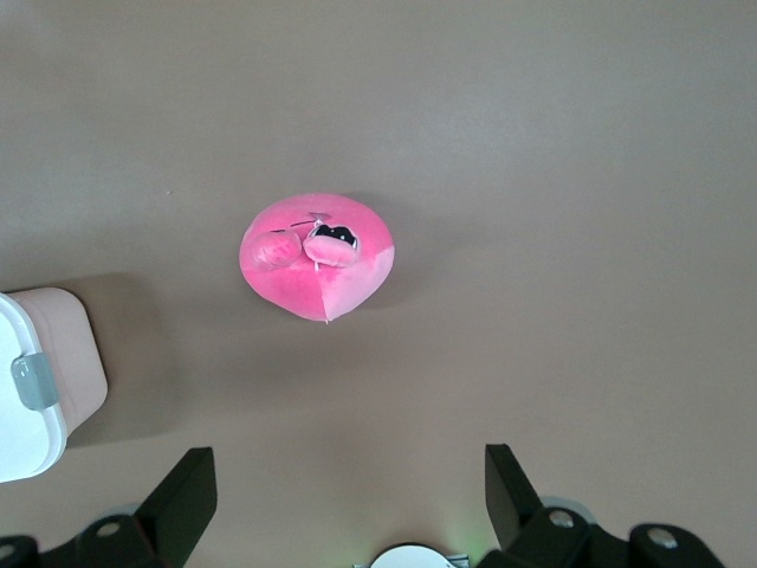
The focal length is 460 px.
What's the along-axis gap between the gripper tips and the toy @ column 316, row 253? about 30.9 cm
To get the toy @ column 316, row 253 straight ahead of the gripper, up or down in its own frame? up
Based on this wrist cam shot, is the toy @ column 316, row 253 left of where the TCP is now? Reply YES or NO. YES
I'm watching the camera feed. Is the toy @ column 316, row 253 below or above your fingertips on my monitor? above
